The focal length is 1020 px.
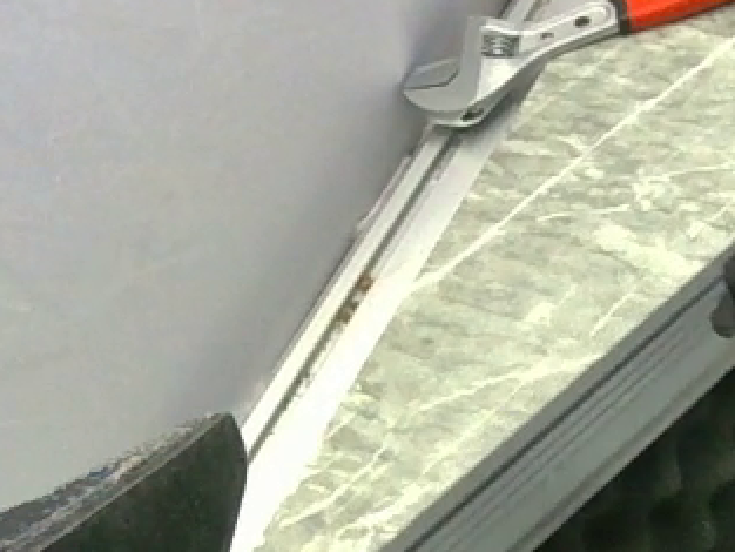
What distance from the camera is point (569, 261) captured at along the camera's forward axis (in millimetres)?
487

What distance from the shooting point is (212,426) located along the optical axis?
0.477ft

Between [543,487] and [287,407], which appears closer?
[543,487]

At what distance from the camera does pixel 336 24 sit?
495 mm

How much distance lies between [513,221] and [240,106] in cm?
14.3

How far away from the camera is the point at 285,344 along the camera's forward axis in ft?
1.78

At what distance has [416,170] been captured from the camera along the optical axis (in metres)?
0.56

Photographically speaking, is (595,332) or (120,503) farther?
(595,332)

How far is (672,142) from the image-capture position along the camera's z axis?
50.8 centimetres

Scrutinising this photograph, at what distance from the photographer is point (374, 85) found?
53.9cm

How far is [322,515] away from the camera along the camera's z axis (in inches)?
17.81

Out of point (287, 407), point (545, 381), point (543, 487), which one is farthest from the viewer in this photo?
point (287, 407)

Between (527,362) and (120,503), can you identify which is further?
(527,362)

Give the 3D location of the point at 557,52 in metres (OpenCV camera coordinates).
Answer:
(0.106, -0.123, 0.555)

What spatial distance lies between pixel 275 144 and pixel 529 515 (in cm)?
30.3

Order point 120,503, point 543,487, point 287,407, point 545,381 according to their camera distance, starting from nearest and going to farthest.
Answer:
1. point 120,503
2. point 543,487
3. point 545,381
4. point 287,407

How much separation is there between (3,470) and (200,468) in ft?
0.98

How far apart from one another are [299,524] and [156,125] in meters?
0.18

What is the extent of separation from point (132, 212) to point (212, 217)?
47 mm

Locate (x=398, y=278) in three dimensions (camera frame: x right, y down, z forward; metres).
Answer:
(0.017, 0.001, 0.517)

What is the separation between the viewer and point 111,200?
0.41 metres

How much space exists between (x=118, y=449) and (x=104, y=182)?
0.12m

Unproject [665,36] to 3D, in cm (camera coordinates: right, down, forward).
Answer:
(16.4, -13.3, 54.5)
